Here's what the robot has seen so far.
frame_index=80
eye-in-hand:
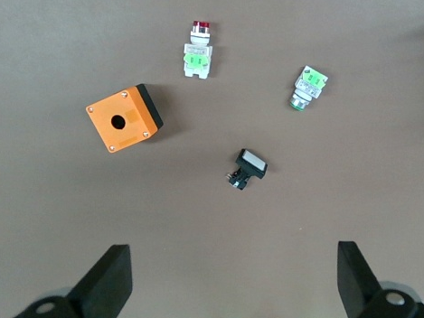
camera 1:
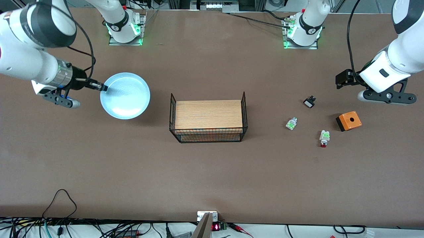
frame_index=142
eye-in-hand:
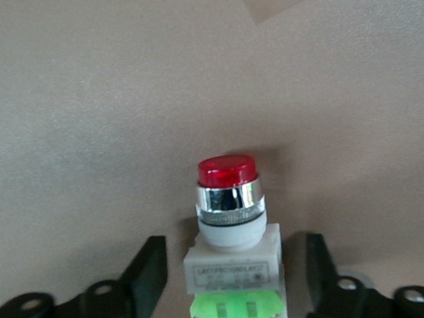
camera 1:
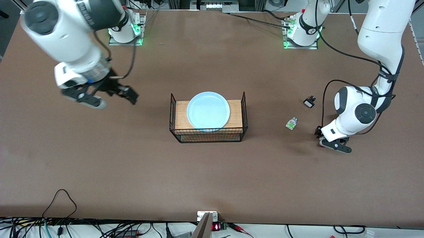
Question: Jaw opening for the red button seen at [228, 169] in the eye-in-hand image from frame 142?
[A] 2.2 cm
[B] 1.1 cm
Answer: A

